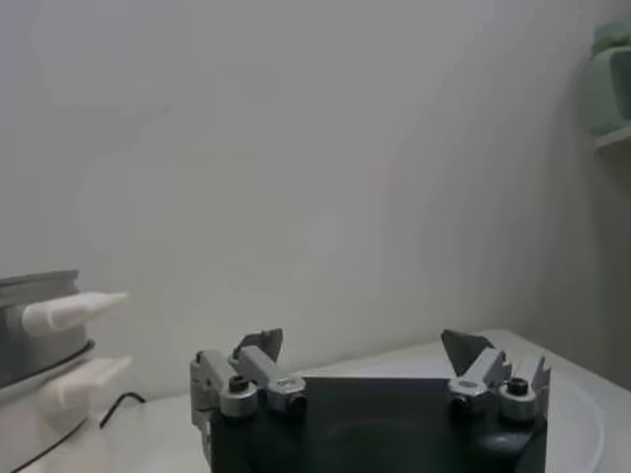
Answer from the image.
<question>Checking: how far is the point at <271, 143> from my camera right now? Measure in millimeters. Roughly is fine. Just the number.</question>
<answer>692</answer>
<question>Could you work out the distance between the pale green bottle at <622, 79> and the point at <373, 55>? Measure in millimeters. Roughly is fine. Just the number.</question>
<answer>413</answer>
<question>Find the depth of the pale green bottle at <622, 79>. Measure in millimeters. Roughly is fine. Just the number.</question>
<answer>656</answer>
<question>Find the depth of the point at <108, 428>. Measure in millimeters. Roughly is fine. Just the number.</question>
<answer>617</answer>
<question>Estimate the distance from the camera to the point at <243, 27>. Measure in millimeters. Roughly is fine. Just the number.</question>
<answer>689</answer>
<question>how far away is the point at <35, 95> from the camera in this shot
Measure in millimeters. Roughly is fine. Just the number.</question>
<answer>699</answer>
